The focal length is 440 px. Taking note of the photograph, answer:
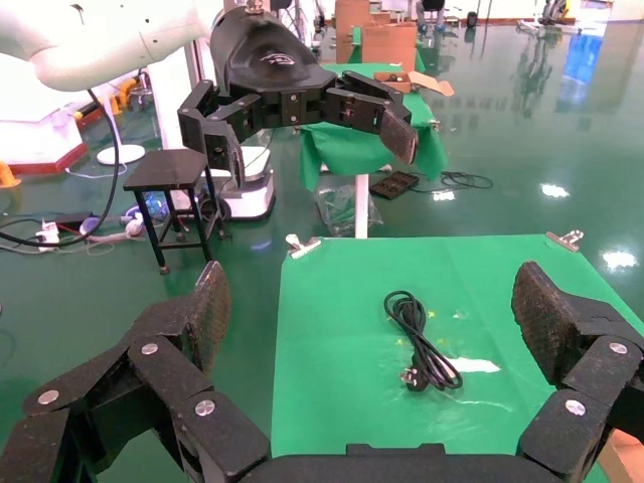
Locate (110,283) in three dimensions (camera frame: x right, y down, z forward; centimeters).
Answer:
(-82.3, 16.4, 173.8)

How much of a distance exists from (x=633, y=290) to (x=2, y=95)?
301.1 cm

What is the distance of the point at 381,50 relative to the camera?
10.196ft

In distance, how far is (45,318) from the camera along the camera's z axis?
157.4 cm

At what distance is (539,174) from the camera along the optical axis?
227.1 cm

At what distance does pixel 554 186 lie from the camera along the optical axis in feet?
7.065

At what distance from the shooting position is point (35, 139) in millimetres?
2472

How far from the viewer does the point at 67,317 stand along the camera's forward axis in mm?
1579

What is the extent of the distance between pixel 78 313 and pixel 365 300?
4.222 feet

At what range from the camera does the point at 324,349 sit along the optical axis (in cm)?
64.5

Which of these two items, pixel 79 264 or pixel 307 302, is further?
pixel 79 264

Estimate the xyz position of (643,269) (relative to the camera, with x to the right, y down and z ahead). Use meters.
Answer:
(1.205, 0.104, 1.578)

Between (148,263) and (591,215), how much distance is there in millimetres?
1936

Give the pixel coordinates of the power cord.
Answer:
(423,343)

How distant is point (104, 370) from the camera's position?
9.6cm

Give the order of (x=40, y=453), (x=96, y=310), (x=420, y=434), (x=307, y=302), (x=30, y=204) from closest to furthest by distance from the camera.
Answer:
(x=40, y=453) < (x=420, y=434) < (x=307, y=302) < (x=96, y=310) < (x=30, y=204)

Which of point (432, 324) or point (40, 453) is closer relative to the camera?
point (40, 453)

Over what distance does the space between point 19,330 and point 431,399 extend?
152.5 cm
